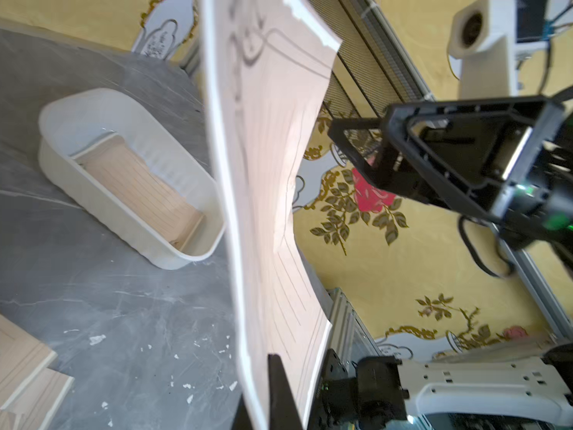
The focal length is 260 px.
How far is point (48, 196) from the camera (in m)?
0.30
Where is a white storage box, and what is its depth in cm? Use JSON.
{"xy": [79, 119], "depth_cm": 34.1}
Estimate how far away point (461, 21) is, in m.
0.16
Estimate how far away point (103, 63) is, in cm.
46.7
